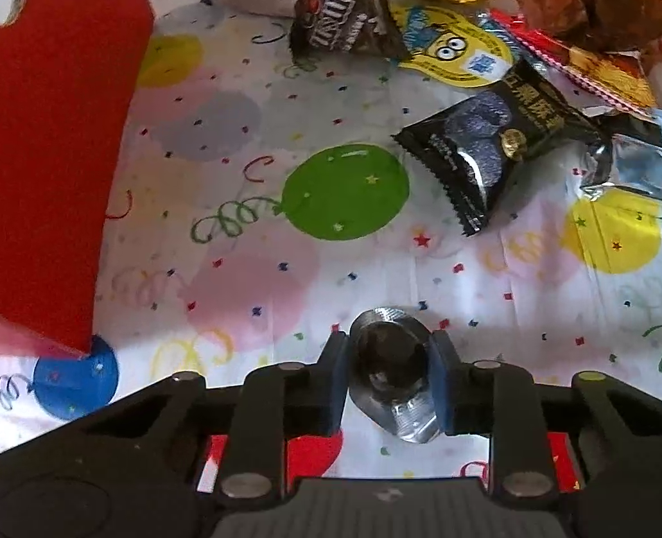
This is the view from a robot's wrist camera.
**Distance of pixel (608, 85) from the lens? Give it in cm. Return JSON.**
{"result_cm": 19.0}

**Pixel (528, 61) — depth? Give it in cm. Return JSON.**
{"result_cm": 20.6}

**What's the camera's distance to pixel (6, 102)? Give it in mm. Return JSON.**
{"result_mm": 130}

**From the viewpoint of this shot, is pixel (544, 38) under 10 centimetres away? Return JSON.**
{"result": false}

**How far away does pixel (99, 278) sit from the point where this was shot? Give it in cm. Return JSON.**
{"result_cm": 19.3}

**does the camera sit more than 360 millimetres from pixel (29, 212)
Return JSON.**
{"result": false}

